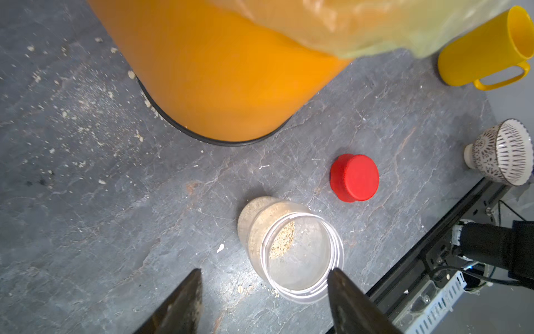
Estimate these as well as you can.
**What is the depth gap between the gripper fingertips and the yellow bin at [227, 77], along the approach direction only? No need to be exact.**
about 5 cm

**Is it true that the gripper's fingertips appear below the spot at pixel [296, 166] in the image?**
yes

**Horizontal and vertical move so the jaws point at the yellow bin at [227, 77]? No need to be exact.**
left 2 cm / up 8 cm

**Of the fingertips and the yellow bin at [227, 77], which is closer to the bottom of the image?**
the fingertips

